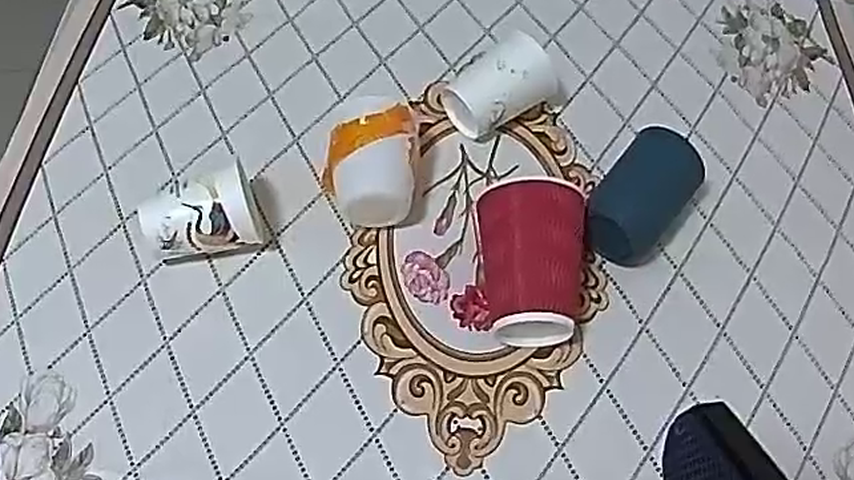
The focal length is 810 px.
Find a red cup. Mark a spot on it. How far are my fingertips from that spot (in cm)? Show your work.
Where the fingertips would meet: pixel (323, 378), depth ≈ 13.1 cm
Red cup: pixel (530, 221), depth ≈ 58.1 cm
Ahead = object depth − fingertip depth = 58.1 − 13.1 = 45.0 cm
Right of the fingertips ≈ 15.0 cm
Down from the fingertips ≈ 0.5 cm
Distance = √(ahead² + right² + down²) = √(45.0² + 15.0² + 0.5²) = 47.4 cm
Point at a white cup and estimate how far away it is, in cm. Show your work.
Pixel: (204, 216)
Edge pixels: (150, 246), (253, 198)
Apparent span = √((253 − 150)² + (246 − 198)²) = 114 px
Physical span ≈ 9.2 cm
Distance = focal length × physical span ÷ apparent span = 810 × 9.2 ÷ 114 = 65.4 cm
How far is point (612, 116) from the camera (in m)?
0.729
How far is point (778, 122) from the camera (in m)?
0.710
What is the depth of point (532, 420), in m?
0.558
